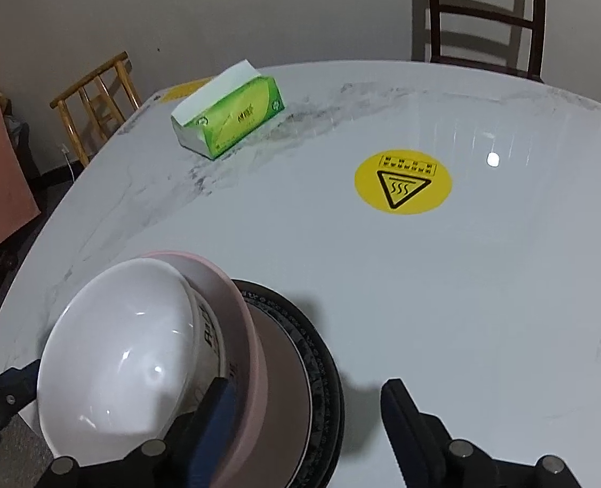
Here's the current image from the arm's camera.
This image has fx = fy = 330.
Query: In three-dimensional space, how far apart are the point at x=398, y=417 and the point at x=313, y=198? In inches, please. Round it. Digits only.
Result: 10
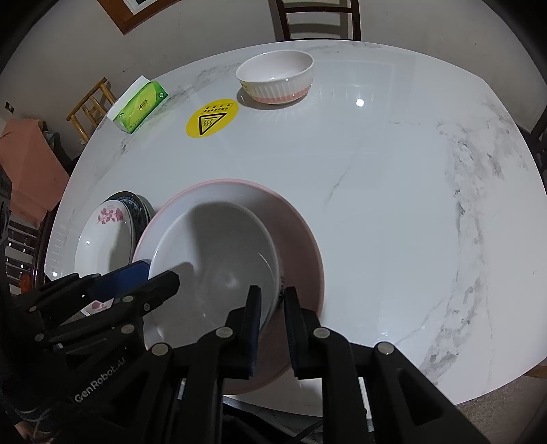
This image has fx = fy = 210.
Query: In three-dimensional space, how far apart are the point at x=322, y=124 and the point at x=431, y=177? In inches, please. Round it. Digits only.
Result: 6
